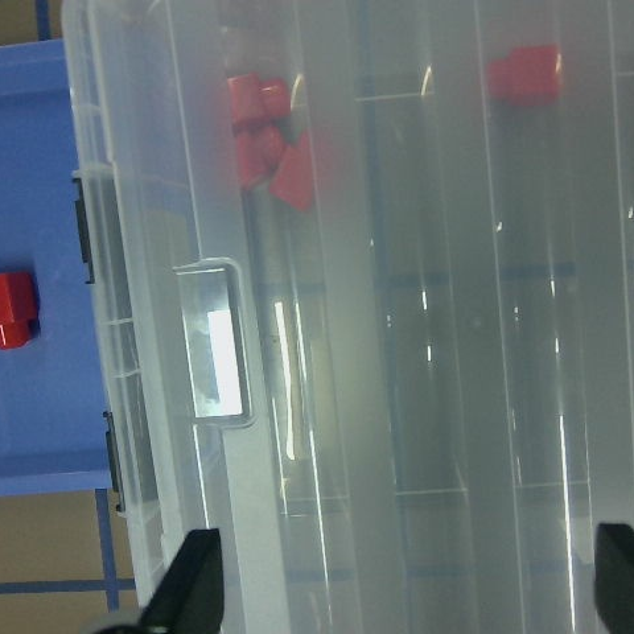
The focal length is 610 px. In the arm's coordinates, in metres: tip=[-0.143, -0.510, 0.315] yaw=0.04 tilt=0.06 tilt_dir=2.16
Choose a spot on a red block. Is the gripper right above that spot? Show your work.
Red block: pixel (3, 296)
Spot straight below the gripper: (389, 369)
Gap right in the picture ≈ -0.282 m
Gap up in the picture ≈ 0.061 m
Picture right, in the arm's axes = (cos(yaw), sin(yaw)) = (cos(0.04), sin(0.04)) = (0.999, 0.040)
Picture up, in the arm's axes = (-sin(yaw), cos(yaw)) = (-0.040, 0.999)
Move = gap right · picture right + gap up · picture up = -0.282 · (0.999, 0.040) + 0.061 · (-0.040, 0.999) = (-0.284, 0.050) m
Goal = tip + move = (-0.143, -0.510) + (-0.284, 0.050) = (-0.427, -0.460) m
Length of the move = √((-0.284)² + 0.050²) = 0.288 m
Lined up (within 0.02 m)? 0.288 ≥ 0.02, so no
